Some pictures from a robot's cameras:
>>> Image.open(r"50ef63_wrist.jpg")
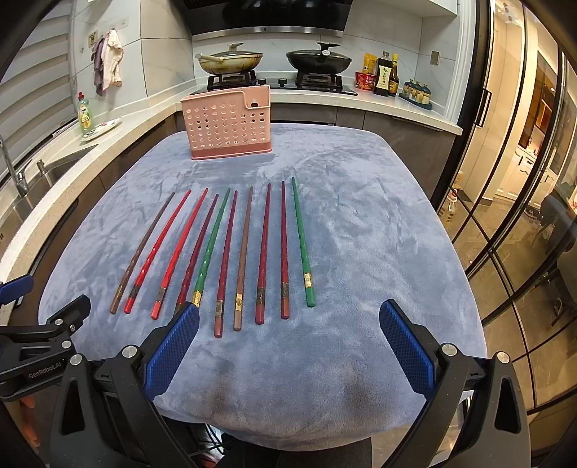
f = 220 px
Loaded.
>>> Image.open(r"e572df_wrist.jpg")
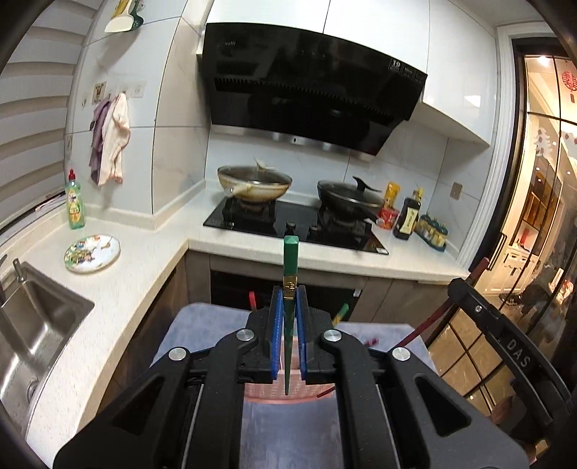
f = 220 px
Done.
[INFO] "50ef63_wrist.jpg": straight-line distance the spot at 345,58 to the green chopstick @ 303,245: 39.4 in
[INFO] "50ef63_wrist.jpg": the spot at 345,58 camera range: 29.4 in
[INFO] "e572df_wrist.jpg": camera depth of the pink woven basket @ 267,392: 12.3 in
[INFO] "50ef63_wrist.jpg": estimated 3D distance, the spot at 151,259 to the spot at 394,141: 39.7 in
